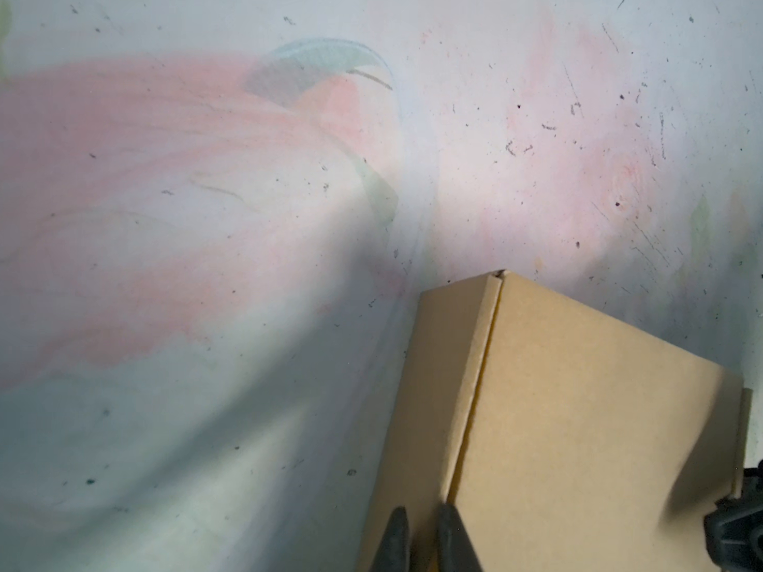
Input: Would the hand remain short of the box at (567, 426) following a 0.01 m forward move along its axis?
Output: yep
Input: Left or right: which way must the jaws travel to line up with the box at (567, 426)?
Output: right
